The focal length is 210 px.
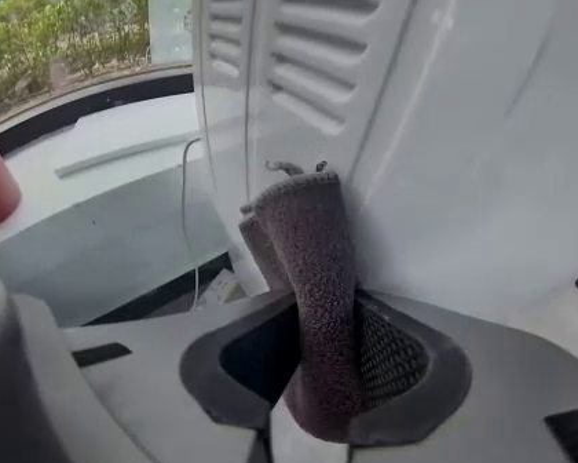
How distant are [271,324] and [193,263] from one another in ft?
1.528

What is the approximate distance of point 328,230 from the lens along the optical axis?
0.090 meters

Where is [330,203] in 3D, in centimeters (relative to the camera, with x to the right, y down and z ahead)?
(1.8, -1.2, 9.0)

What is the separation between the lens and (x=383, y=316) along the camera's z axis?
7.9 cm

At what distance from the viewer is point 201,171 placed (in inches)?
13.33

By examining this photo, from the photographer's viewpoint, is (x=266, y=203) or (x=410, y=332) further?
(x=266, y=203)

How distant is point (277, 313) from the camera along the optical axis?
0.088 metres

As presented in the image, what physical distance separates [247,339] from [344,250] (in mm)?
54

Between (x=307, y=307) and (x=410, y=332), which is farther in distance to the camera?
(x=307, y=307)

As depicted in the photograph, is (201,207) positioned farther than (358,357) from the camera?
Yes

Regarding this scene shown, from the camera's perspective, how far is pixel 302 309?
3.77 inches

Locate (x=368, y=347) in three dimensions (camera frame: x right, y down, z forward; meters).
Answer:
(0.035, 0.057, 0.092)

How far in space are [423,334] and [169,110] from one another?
0.509 meters

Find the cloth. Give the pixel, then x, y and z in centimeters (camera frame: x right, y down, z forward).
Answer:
(307,284), at (0.8, 2.4, 9.3)

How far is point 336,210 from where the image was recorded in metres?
0.091

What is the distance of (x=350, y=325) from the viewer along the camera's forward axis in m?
0.096

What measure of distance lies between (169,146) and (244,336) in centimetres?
35.7

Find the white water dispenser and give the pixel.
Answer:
(533, 77)

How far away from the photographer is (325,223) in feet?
0.295
